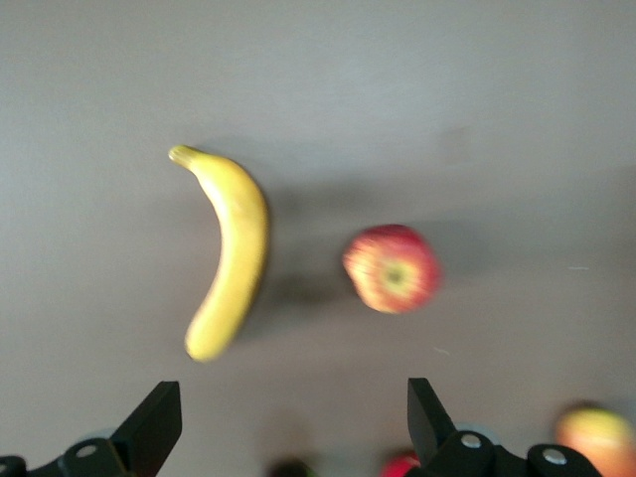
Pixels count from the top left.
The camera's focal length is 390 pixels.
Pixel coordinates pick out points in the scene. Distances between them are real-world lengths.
[request] Any idea how far the spot at (292, 130) is from the spot at (420, 436)?
[reply] ~261 mm
[request] Check which of the spot at (374, 384) and the spot at (292, 130) is farther from the camera.
[reply] the spot at (374, 384)
[request] Compute the depth of the spot at (419, 75) in camera coordinates.
[reply] ~315 mm
[request] How far is the spot at (374, 384) to the spot at (122, 128)?
[reply] ~333 mm
